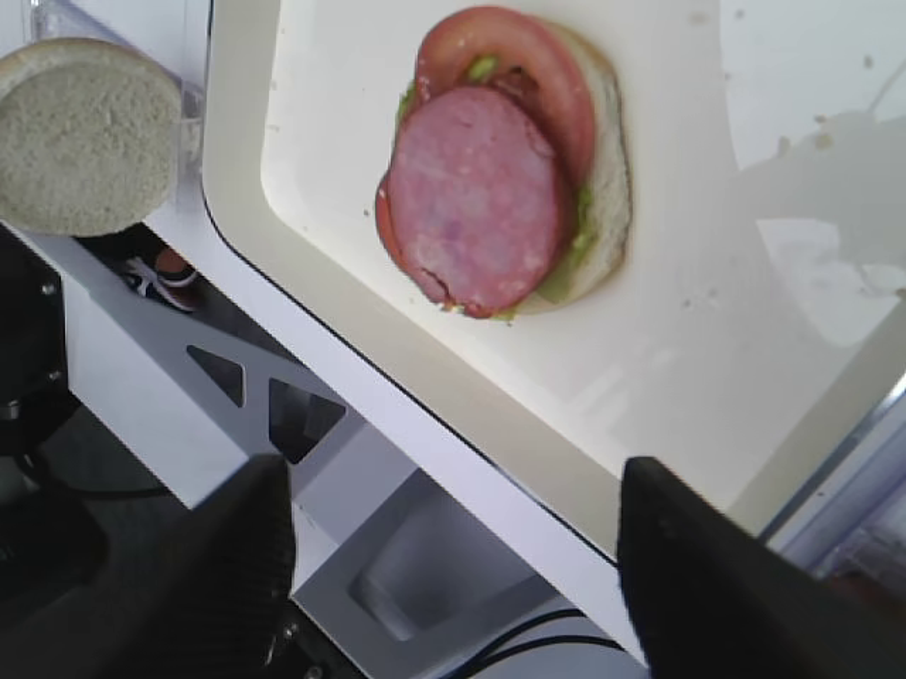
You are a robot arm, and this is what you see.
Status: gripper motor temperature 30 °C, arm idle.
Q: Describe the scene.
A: An open sandwich with a round slice of pink meat, tomato and some green filling on a bun sits in a cream tray. Another piece of bun lies outside the tray at the upper left. Two dark, blurry gripper fingers show at the bottom, with grey framework and black cables below the tray.
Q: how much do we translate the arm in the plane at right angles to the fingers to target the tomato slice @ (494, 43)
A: Right: 0.4 inches, up: 2.9 inches.
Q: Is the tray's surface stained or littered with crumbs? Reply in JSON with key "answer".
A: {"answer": "yes"}
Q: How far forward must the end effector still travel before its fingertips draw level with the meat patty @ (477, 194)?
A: Around 3.6 inches.
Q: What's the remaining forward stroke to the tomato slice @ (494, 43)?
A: Around 4.0 inches.
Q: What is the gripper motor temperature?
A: The gripper motor temperature is 30 °C.
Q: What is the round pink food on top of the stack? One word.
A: Meat
